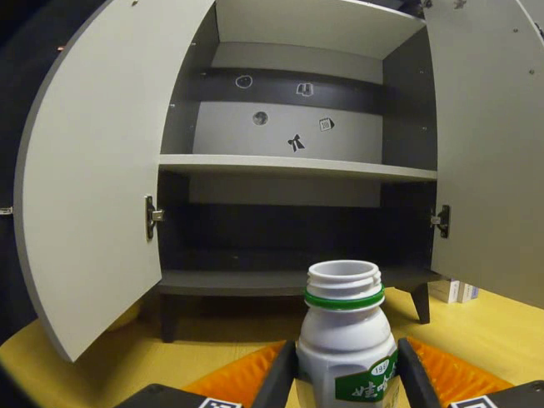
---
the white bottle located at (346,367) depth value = 0.10 metres
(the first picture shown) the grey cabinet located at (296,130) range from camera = 0.69 metres
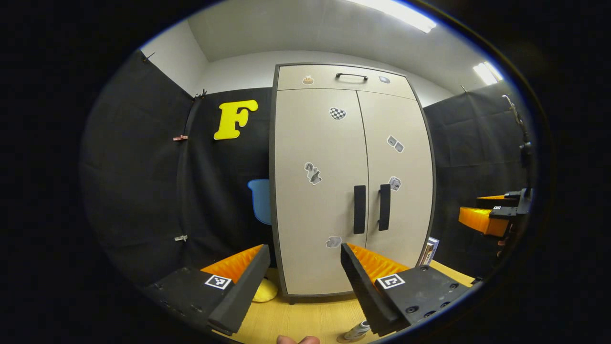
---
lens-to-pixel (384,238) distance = 0.38 metres
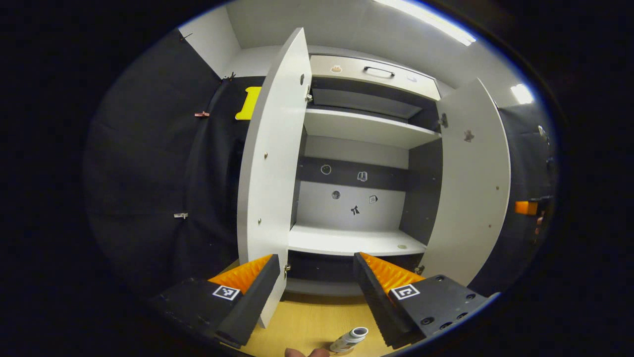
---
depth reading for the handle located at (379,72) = 0.42 metres
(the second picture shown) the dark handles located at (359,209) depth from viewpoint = 0.37 metres
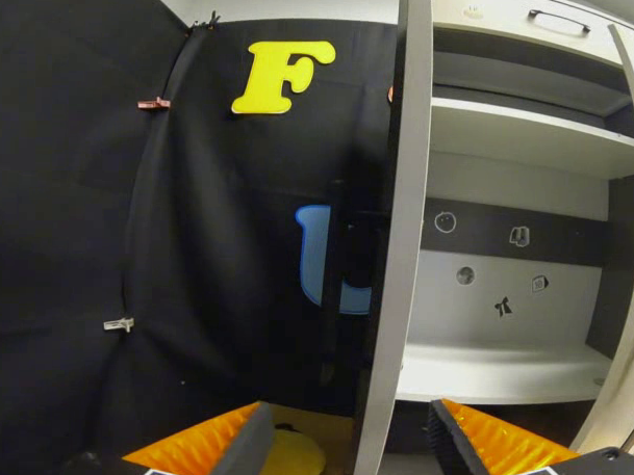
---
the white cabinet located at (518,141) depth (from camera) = 0.49 metres
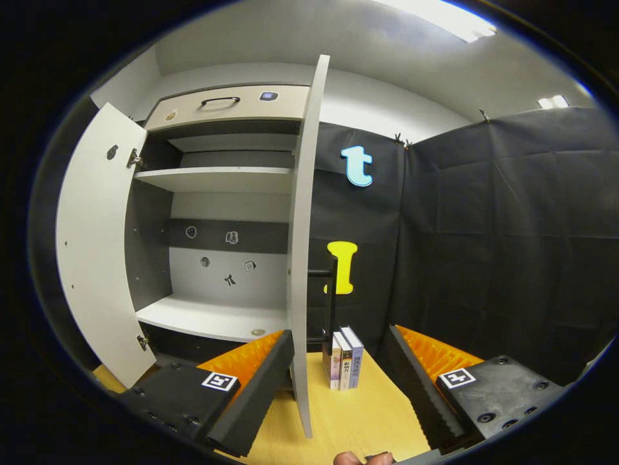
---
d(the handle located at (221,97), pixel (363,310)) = 1.34 metres
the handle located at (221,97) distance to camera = 0.40 metres
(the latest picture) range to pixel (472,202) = 0.71 metres
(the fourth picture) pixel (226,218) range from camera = 0.95 metres
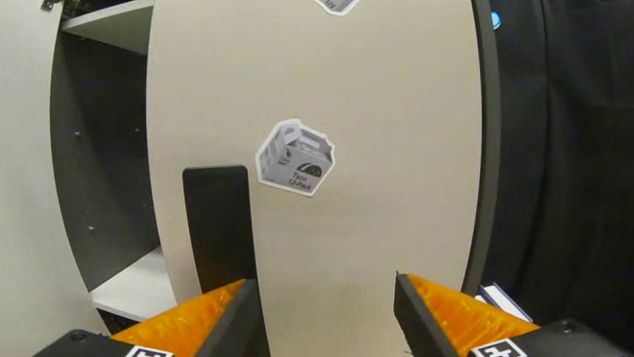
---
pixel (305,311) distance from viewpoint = 0.28 metres
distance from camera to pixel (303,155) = 0.25 metres
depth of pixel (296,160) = 0.25 metres
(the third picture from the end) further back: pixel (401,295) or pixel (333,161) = pixel (333,161)
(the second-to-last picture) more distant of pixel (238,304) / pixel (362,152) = pixel (362,152)
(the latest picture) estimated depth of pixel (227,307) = 0.12 metres
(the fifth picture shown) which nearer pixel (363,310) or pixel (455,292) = pixel (455,292)
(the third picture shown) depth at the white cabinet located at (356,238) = 0.56 metres
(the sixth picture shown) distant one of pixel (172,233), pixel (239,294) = pixel (172,233)
